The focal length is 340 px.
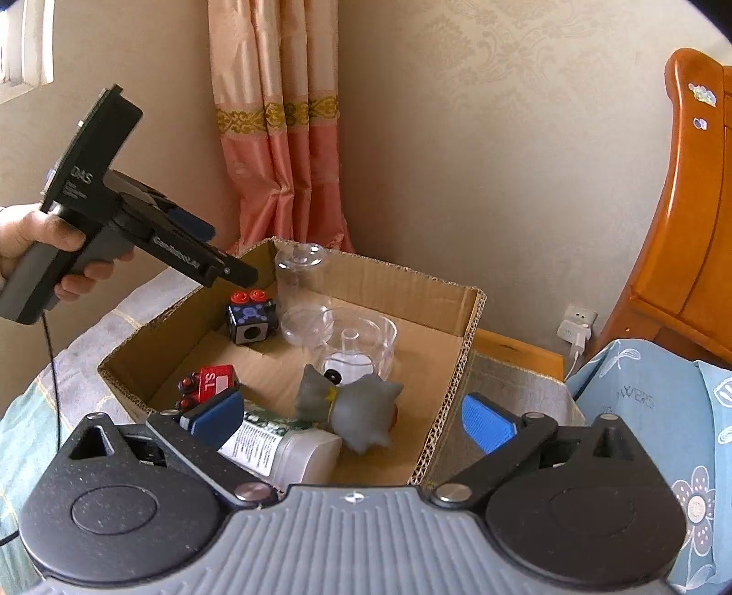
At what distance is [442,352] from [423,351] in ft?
0.063

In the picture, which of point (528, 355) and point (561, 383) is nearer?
point (561, 383)

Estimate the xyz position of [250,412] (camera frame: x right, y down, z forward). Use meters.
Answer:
(-0.065, 0.062, 0.203)

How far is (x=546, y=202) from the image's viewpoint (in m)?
0.660

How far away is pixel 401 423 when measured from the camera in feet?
0.882

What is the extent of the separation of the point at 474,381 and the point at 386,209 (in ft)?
2.253

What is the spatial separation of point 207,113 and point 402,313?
59.8 centimetres

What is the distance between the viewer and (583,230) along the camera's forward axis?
0.640 meters

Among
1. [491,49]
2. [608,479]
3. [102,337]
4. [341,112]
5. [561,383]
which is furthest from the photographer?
[341,112]

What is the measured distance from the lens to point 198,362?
1.017 ft

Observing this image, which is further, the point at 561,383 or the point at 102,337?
the point at 102,337

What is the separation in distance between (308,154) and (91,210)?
0.568 meters

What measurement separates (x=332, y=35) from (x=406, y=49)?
20.2 centimetres

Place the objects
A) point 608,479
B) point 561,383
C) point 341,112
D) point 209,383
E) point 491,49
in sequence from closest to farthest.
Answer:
point 608,479, point 209,383, point 561,383, point 491,49, point 341,112

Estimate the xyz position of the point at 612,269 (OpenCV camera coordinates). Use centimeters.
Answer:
(62.0, -10.6, 63.7)

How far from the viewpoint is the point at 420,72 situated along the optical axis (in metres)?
0.640

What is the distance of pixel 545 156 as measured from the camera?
60.5 cm

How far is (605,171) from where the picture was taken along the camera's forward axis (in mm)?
539

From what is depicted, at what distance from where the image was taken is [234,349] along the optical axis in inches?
12.74

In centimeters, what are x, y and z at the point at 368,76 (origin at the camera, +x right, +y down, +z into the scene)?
(3.9, -59.4, 70.5)

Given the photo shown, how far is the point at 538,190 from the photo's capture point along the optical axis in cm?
65.7

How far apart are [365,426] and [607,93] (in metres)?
0.772
